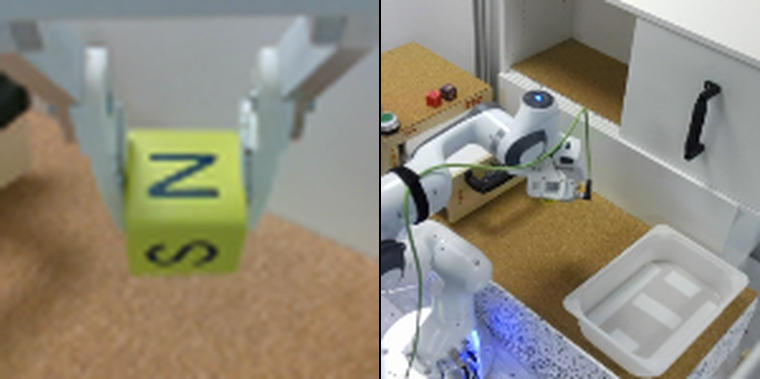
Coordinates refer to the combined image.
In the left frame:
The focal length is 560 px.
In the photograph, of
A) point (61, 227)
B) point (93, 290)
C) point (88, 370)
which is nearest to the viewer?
point (88, 370)

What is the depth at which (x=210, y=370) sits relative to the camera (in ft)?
1.364

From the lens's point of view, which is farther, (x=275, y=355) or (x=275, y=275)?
(x=275, y=275)

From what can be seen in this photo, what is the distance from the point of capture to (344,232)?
0.515 metres

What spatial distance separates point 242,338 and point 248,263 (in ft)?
0.260

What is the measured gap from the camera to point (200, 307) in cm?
46.0

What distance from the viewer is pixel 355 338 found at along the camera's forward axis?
448mm

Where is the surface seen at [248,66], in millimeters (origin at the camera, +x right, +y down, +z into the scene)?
(51, -106, 484)

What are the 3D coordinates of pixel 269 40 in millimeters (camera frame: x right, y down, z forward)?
(65, -122, 460)

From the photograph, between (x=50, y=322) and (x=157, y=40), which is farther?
(x=157, y=40)

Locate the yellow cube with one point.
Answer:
(183, 205)

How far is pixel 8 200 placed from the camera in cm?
54.3

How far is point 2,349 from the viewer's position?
41.9cm

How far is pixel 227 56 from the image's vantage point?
1.617ft

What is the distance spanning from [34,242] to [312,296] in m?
0.247

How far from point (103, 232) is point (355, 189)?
0.745ft

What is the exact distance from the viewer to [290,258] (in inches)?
20.00

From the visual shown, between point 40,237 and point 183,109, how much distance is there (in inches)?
7.21
